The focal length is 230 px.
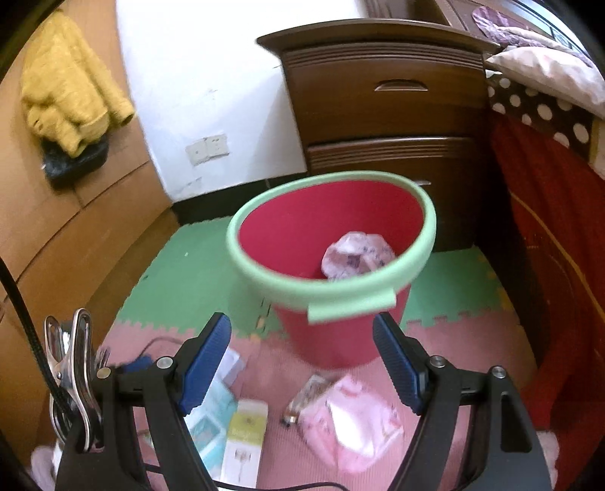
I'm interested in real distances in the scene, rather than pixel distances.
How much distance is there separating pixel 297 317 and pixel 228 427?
0.199 m

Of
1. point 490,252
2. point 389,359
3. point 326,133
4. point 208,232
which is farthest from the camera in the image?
point 208,232

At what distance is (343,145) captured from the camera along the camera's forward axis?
0.387 meters

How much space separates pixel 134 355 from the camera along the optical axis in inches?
17.54

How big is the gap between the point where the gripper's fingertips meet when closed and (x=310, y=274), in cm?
31.1

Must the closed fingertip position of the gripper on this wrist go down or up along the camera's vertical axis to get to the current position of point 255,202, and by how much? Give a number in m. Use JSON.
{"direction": "up", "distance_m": 0.107}

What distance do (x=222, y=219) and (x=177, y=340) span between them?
56.4 centimetres

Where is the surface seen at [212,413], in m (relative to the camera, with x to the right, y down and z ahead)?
(-0.148, 0.266, 0.298)

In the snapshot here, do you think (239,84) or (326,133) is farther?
(239,84)

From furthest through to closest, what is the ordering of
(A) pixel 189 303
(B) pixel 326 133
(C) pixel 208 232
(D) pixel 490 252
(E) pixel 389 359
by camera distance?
1. (C) pixel 208 232
2. (A) pixel 189 303
3. (D) pixel 490 252
4. (B) pixel 326 133
5. (E) pixel 389 359

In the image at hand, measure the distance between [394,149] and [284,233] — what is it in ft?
0.835

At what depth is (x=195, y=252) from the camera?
75.6 centimetres

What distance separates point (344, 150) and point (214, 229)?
63.2 cm

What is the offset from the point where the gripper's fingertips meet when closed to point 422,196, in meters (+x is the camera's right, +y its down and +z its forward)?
(0.140, -0.102, 0.112)

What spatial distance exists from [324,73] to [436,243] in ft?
1.453

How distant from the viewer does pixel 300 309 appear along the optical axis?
199 millimetres

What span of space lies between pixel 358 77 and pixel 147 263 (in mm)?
896

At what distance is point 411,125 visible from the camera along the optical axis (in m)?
0.344

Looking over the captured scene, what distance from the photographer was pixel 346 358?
1.008ft

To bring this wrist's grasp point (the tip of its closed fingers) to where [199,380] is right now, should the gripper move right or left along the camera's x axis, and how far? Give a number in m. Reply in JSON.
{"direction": "left", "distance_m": 0.039}

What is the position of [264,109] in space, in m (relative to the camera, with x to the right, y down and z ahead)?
(-0.124, -0.470, 0.660)

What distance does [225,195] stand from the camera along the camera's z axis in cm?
87.4

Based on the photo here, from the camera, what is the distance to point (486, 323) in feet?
1.103

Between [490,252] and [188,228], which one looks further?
[188,228]

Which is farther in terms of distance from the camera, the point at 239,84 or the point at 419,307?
the point at 239,84

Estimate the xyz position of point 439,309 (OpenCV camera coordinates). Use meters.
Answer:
(0.272, 0.114, 0.396)

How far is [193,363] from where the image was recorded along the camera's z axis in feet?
0.235
